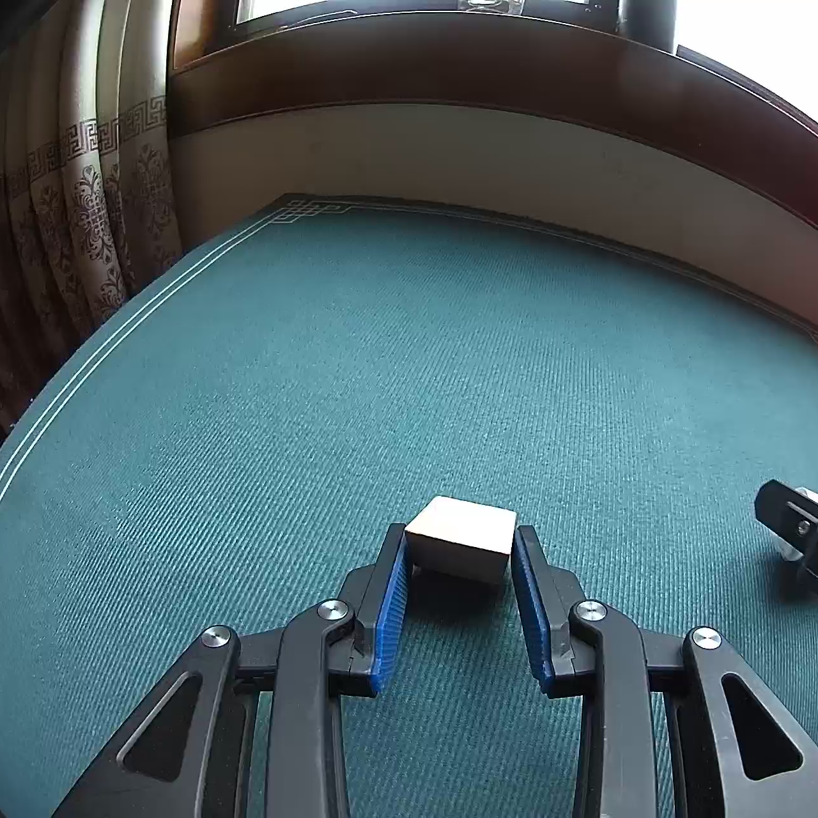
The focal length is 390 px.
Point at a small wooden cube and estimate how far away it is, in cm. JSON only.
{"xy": [459, 537], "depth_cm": 10.8}
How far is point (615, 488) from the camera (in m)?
0.156
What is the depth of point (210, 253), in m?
0.274
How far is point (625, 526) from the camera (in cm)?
14.4
